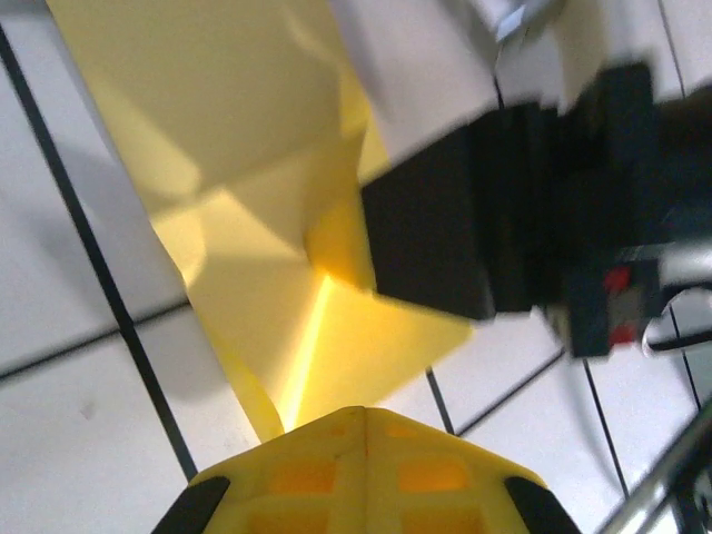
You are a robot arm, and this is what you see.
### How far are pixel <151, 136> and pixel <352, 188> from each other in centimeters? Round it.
8 centimeters

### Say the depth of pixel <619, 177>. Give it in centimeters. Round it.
9 centimeters

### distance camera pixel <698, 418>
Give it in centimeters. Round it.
30 centimeters

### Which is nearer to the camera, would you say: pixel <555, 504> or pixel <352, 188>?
Pixel <555, 504>

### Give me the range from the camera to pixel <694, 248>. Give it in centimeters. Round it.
11 centimeters

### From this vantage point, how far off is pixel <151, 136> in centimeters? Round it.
14 centimeters

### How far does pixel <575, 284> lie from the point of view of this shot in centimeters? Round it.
10 centimeters

